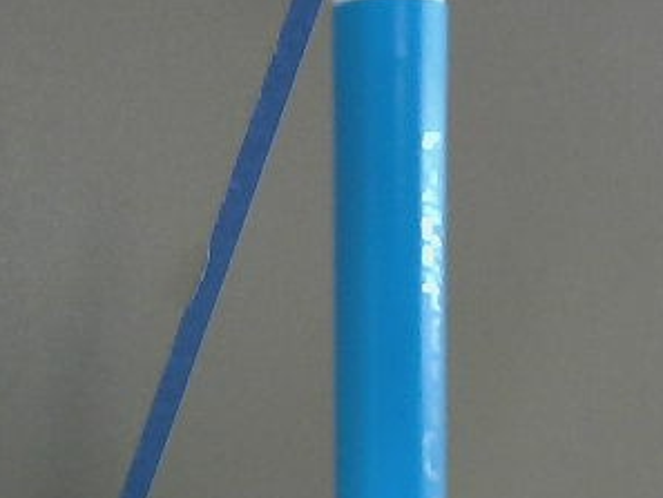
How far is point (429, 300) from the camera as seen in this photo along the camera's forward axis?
0.432ft

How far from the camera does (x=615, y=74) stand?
0.387 metres

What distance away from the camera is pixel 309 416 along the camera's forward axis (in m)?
0.414

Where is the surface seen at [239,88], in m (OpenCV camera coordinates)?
(-0.032, -0.055, 0.352)

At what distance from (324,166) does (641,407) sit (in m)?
0.189

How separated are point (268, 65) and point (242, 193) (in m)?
0.047

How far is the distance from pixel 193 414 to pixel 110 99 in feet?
0.426

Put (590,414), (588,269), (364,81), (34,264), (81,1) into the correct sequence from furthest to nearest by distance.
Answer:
1. (590,414)
2. (588,269)
3. (34,264)
4. (81,1)
5. (364,81)

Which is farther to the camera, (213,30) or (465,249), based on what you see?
(465,249)

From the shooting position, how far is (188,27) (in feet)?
1.114

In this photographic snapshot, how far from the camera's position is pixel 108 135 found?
0.347m

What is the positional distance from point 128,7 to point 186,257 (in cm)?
9.3

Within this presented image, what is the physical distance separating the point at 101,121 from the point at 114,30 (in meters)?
0.032

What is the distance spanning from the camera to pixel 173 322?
1.254 ft

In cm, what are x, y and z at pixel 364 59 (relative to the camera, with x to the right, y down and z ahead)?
(0.4, -2.3, 12.6)

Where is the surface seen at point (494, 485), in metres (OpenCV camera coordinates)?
(0.070, 0.102, 0.453)

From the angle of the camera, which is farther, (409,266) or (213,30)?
(213,30)

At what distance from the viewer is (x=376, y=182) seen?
0.128 meters

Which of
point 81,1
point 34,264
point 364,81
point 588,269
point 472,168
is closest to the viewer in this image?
point 364,81

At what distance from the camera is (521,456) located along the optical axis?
0.450 metres

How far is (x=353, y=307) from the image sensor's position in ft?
0.432

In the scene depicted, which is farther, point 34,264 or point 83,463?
point 83,463

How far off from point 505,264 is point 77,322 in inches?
6.54
